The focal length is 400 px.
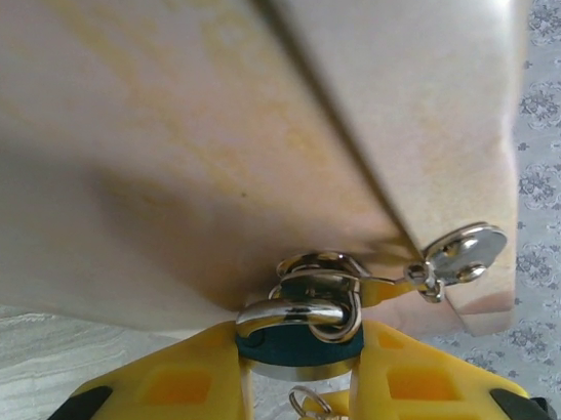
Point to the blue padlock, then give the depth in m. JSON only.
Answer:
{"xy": [286, 344], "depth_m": 0.078}

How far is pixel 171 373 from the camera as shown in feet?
0.235

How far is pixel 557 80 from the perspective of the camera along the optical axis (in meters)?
0.520

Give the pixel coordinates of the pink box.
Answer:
[216,124]

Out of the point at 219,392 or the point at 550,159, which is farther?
the point at 550,159

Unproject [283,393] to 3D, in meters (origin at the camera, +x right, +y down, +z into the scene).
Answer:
(0.002, 0.134, 0.297)

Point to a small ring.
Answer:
(312, 402)

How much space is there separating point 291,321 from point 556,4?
0.644 meters

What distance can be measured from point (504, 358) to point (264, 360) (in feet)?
2.059

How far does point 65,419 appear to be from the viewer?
0.057 m

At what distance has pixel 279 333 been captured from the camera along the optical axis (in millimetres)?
78

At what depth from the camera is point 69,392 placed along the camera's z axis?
156mm

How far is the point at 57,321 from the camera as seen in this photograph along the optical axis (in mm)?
150

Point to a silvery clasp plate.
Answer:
[465,253]

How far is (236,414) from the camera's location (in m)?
0.062

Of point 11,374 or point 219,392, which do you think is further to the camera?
point 11,374

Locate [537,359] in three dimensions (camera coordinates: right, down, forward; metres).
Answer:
(0.358, 0.207, 0.557)

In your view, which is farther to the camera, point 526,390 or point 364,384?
point 526,390

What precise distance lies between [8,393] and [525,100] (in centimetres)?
62.6

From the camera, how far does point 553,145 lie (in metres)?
0.529
